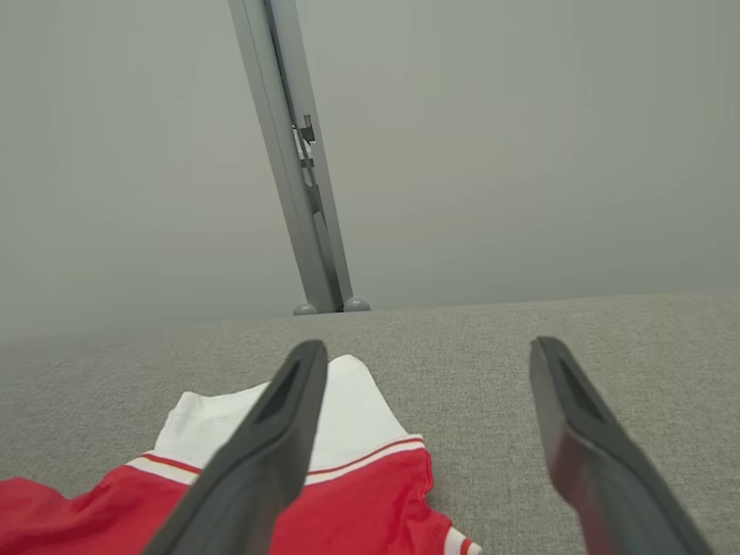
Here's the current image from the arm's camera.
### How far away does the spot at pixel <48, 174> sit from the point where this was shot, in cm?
75.4 centimetres.

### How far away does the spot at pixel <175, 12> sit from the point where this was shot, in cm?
62.9 centimetres.

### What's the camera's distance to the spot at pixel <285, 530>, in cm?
21.2 centimetres.

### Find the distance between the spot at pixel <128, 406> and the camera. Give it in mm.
344 millimetres.

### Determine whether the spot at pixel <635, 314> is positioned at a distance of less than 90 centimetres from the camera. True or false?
True.

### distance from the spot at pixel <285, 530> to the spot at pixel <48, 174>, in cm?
72.4 centimetres.

